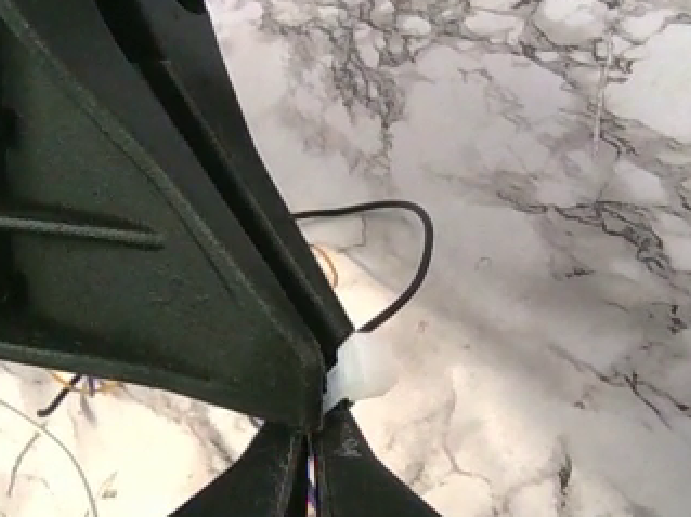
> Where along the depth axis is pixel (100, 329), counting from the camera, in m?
0.140 m.
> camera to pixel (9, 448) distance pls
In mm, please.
That's 336 mm.
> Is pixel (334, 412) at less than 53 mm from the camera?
no
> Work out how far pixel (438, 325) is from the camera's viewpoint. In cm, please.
About 26.3 cm.
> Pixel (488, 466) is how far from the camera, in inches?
About 8.8 in from the camera.
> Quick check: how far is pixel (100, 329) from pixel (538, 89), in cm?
roughly 21.3 cm
